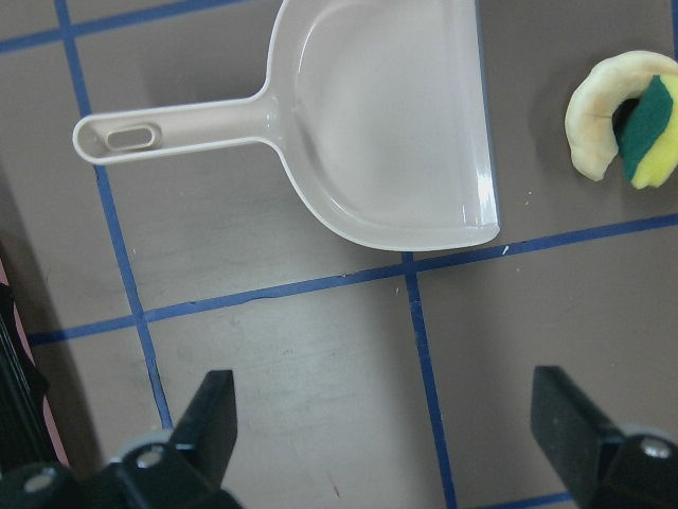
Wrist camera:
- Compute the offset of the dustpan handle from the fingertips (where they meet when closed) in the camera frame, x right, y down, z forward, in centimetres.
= -16.8, -11.3, 16.3
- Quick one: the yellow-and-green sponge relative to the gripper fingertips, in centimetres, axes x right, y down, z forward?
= 20.2, -12.0, 19.1
